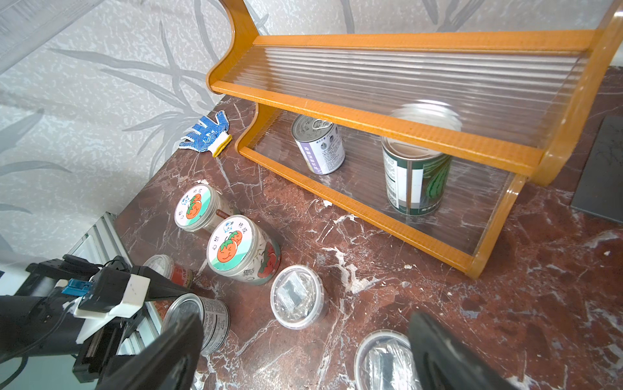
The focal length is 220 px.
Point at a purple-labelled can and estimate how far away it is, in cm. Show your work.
Location: (316, 136)
Edges: (301, 151), (338, 132)
Span in pixels = √((338 − 301)² + (151 − 132)²) = 42 px
Real span ≈ 6.6 cm
Depth = focal length × real span ÷ span in pixels = 220 × 6.6 ÷ 42 = 34.6 cm
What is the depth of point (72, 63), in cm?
51.5
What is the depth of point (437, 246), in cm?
27.6
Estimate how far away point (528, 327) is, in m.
0.23
